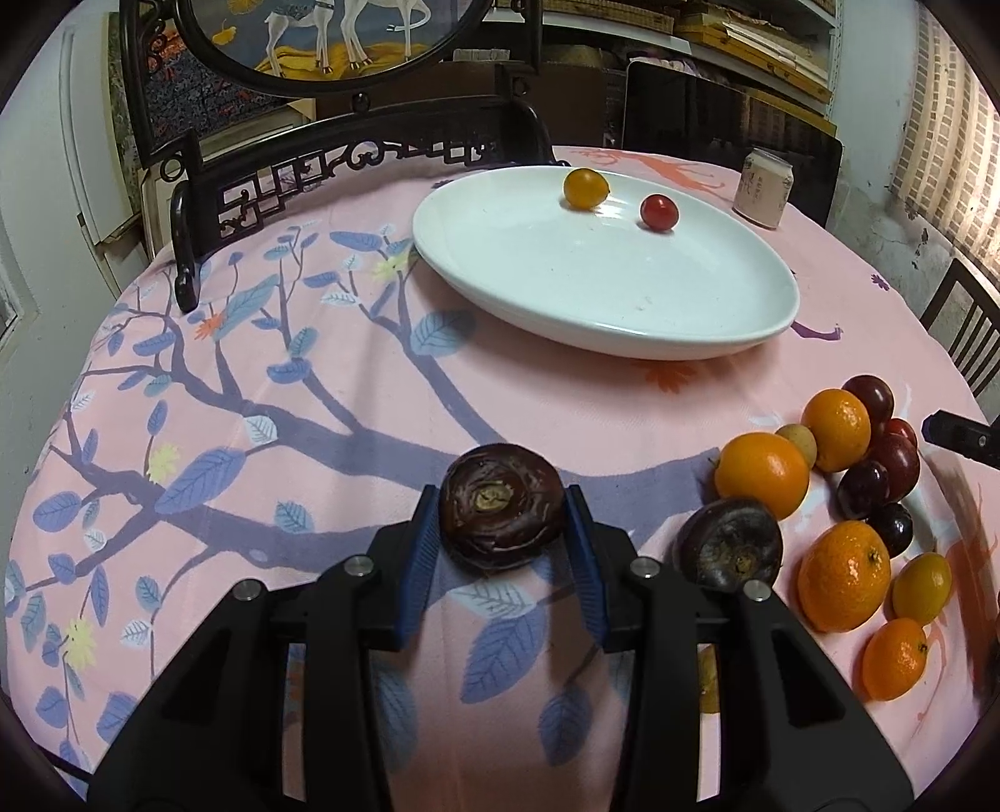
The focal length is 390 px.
[request] Would you mind estimating how wide the dark brown wrinkled fruit at 501,508 is? Use m. Roughly is fine.
[reply] approx. 0.04 m
[request] Is the white plate farther from the camera than the dark brown wrinkled fruit at 501,508, or is it the other way around?
[reply] the white plate
